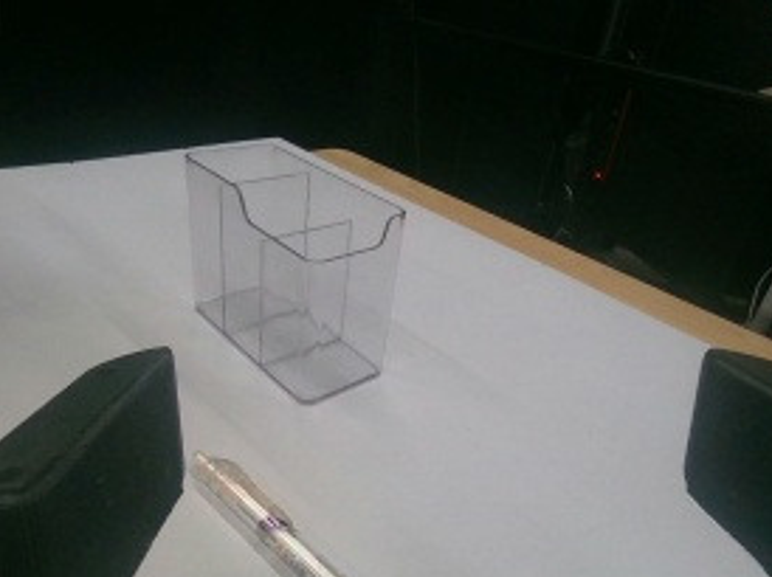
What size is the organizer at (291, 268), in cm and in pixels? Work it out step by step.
Physical span ≈ 15.6 cm
Edges: (291, 146), (310, 402)
Span in pixels = √((310 − 291)² + (402 − 146)²) = 257 px
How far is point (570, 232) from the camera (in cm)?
210.2
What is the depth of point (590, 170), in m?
2.038
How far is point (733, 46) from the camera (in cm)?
174.7
